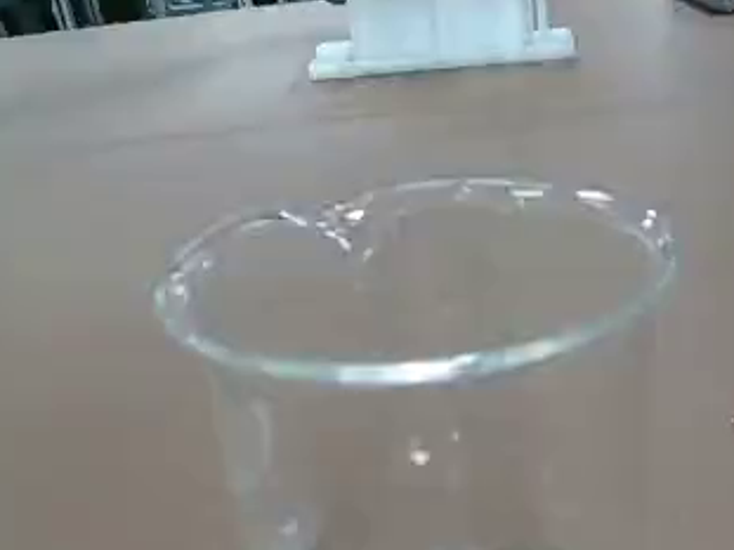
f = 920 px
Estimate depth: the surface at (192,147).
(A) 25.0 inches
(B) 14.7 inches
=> (A) 25.0 inches
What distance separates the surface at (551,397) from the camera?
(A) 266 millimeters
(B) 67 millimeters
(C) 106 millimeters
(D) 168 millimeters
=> (D) 168 millimeters
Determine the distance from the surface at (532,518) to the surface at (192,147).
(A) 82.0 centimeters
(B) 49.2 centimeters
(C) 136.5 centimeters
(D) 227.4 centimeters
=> (B) 49.2 centimeters
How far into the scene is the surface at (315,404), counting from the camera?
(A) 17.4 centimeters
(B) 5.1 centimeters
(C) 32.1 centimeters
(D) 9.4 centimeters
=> (A) 17.4 centimeters
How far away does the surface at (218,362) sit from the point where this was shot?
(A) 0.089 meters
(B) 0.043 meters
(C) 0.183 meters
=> (C) 0.183 meters
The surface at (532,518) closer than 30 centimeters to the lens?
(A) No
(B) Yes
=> (B) Yes
